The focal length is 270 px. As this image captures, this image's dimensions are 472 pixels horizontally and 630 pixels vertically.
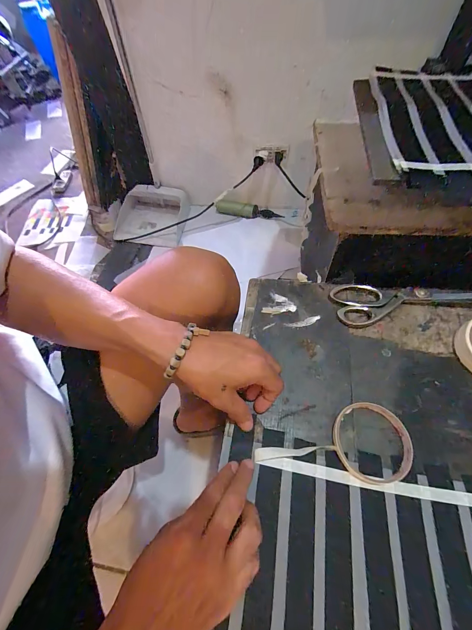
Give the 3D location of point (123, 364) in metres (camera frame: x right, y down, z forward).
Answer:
(-0.148, 0.066, 0.354)

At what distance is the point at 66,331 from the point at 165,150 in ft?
3.085

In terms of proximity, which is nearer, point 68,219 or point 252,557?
point 252,557

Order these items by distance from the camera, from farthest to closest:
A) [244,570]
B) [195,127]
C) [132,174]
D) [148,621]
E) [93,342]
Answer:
[132,174] > [195,127] > [93,342] > [244,570] > [148,621]

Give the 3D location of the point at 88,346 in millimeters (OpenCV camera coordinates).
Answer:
(-167, 35, 305)

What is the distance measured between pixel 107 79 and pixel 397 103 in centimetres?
83.8

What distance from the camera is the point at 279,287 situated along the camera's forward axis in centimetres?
42.3

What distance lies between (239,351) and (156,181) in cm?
98.3

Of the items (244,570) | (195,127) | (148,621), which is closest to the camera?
(148,621)

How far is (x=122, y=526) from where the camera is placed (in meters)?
0.581

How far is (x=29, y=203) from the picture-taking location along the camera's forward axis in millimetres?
1393

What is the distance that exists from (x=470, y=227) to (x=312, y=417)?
1.281ft

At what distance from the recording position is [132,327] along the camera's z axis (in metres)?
0.272

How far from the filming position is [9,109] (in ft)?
5.804

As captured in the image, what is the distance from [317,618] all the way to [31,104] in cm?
263.2

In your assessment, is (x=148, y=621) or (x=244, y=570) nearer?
(x=148, y=621)

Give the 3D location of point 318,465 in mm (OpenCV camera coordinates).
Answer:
(92, 167, 300)

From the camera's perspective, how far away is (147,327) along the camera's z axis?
27.6 centimetres

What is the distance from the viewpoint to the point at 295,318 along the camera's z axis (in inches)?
15.64

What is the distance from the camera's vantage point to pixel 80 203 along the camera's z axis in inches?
50.95

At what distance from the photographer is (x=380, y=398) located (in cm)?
33.7

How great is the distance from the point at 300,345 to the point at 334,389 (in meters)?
0.071

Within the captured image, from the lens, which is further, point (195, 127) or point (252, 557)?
point (195, 127)
